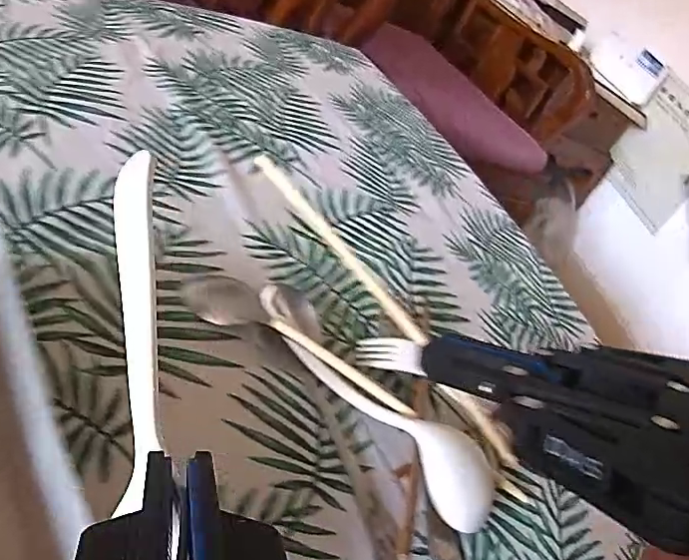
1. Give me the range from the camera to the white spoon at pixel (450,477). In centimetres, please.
29.6 cm
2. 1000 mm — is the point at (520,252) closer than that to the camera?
Yep
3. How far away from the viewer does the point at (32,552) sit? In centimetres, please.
18.4 cm
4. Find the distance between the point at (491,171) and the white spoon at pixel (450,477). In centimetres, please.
101.5 cm
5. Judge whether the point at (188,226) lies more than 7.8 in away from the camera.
Yep
